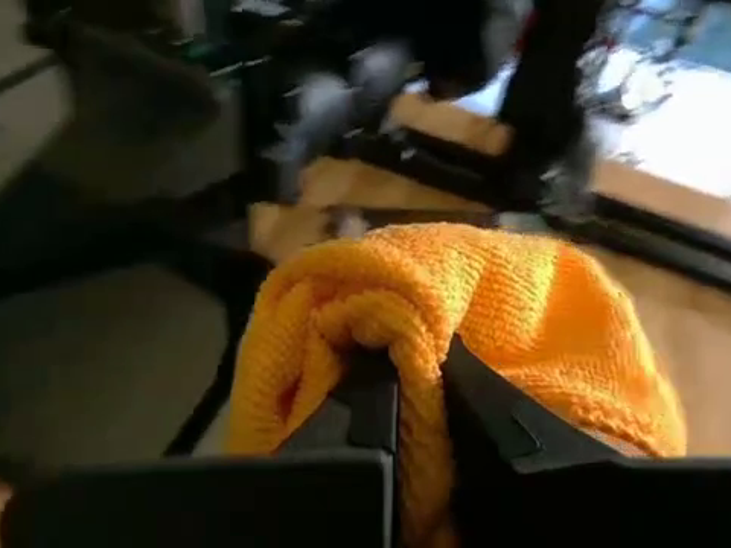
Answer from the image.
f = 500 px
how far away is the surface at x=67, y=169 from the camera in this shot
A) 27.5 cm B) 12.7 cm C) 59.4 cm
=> B)
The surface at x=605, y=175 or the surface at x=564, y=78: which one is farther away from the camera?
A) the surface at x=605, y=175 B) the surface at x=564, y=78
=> A)
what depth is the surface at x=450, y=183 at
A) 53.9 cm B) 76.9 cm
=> A)
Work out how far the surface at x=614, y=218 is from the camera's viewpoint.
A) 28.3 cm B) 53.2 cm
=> B)
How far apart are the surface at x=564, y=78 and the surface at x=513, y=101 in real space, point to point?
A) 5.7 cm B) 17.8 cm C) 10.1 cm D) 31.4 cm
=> A)
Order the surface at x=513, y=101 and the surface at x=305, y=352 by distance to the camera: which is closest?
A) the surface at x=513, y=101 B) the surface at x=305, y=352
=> B)
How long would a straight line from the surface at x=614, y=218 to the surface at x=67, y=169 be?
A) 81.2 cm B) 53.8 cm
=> B)
